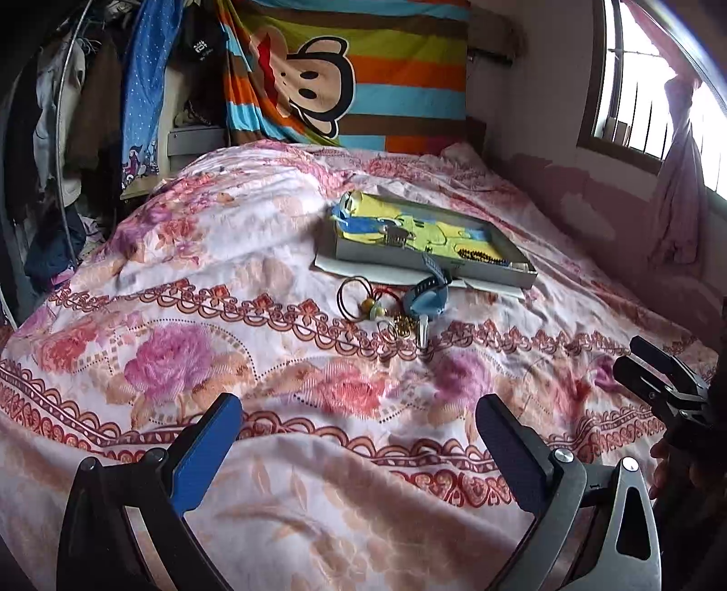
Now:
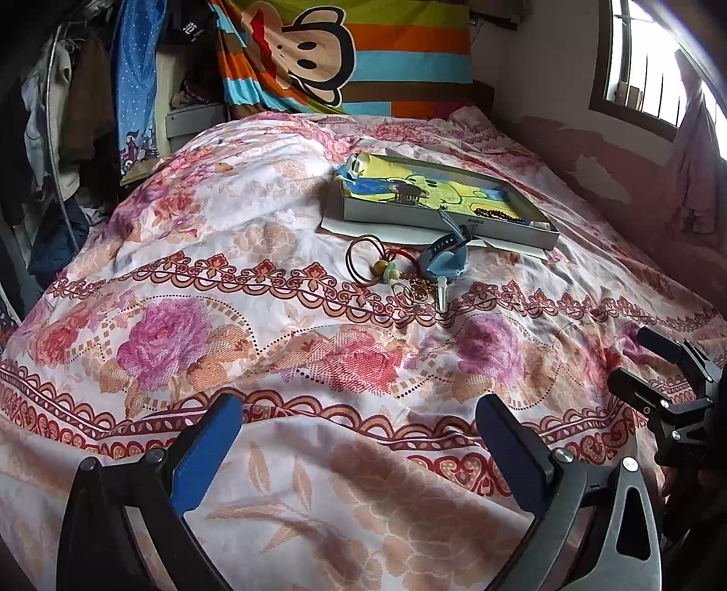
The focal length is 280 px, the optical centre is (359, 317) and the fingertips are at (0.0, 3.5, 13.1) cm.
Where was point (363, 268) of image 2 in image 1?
[352, 306]
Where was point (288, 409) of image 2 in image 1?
[287, 427]
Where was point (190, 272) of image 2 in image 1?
[194, 299]
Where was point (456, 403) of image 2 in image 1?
[431, 428]
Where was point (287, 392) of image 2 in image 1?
[284, 413]
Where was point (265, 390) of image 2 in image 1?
[265, 411]
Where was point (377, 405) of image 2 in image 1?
[362, 428]
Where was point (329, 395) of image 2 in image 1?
[321, 418]
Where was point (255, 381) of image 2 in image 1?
[256, 403]
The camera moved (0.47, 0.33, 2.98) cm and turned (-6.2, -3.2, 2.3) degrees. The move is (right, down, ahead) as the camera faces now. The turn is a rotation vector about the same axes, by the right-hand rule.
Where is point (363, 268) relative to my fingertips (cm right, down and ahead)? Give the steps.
In image 1: (352, 306)
Lens distortion: small
With the camera's turn undone = (352, 306) rotated by (6.2, 3.2, -2.3) degrees = (367, 275)
Disparity in y = 275 - 268 = 7 px, too small to triangulate
Depth by eye ≈ 29.9 cm
Right of the camera = (x - centre x) · depth / focal length = (363 - 359) · 29.9 / 280 = 0.4 cm
Down from the camera = (y - centre y) · depth / focal length = (268 - 317) · 29.9 / 280 = -5.2 cm
Offset = (right, down, depth) - fingertips = (0.4, -5.2, 29.9) - (0.0, 3.5, 13.1) = (0.4, -8.7, 16.8) cm
Between the fingers? no
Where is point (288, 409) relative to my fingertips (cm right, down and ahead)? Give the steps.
In image 1: (287, 427)
Lens distortion: too large to triangulate
Depth by eye ≈ 15.6 cm
Right of the camera ≈ -4.2 cm
Down from the camera ≈ 5.5 cm
Offset = (right, down, depth) - fingertips = (-4.2, 5.5, 15.6) - (0.0, 3.5, 13.1) = (-4.2, 2.0, 2.5) cm
Between the fingers? no
